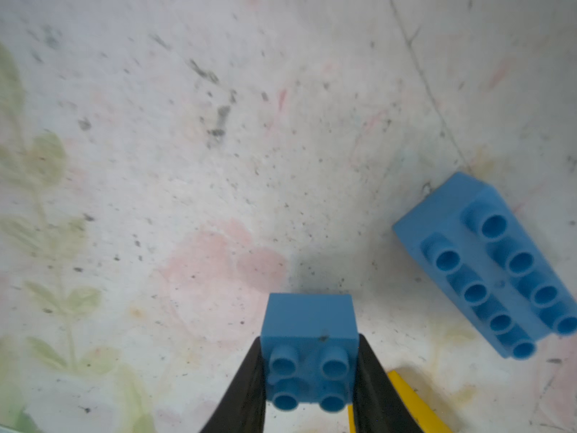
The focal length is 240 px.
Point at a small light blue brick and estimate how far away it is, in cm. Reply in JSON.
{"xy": [461, 233], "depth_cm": 8.2}
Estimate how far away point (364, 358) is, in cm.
8.1
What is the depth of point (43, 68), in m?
0.09
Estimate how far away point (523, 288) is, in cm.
8.7
